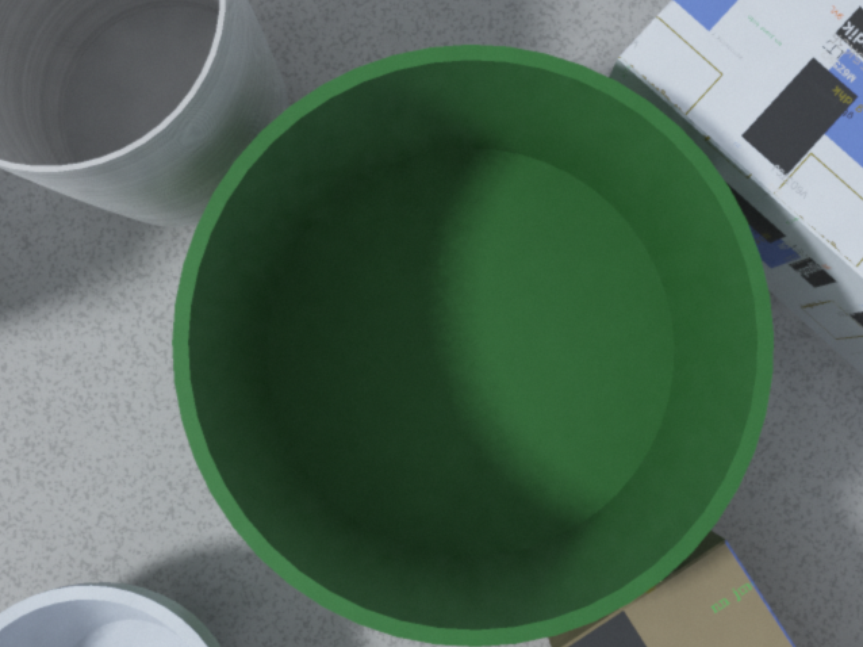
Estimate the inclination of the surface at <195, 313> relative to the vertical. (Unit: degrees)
3
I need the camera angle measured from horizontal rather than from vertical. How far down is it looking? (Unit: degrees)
86
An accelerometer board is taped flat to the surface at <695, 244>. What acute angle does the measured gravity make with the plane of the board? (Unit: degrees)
2
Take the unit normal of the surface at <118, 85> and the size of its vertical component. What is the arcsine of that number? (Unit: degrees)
90
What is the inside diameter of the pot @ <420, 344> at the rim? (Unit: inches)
6.3
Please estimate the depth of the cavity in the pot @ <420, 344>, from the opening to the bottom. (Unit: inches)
3.8
